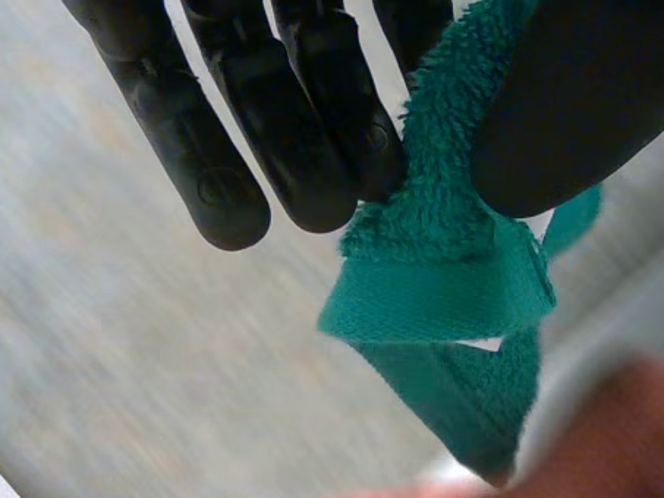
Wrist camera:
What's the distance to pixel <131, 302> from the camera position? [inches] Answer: 21.7
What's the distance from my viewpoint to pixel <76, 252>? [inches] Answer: 21.7
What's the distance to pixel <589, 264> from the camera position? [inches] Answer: 21.7
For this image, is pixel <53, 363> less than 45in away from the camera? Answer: Yes.
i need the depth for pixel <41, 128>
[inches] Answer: 21.7
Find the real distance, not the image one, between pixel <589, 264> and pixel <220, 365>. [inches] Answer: 14.6
